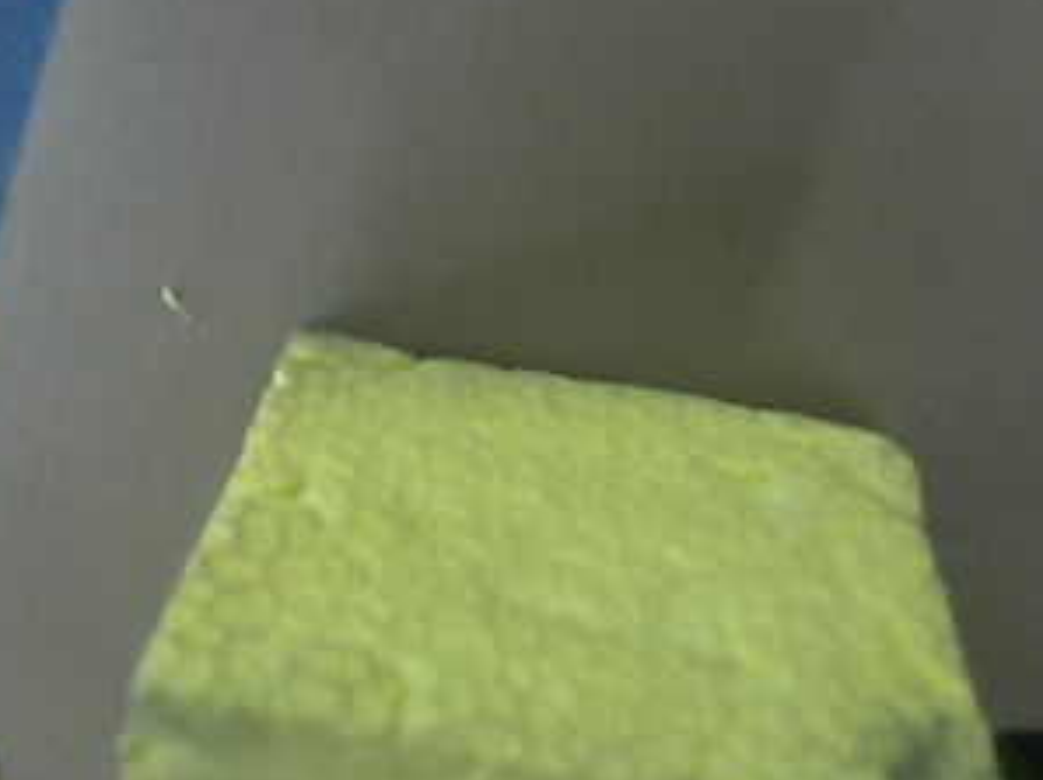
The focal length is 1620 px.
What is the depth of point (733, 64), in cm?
14.4
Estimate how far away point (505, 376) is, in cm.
15.6
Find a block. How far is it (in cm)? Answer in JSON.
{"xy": [558, 701], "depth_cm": 11.0}
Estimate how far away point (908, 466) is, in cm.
14.8
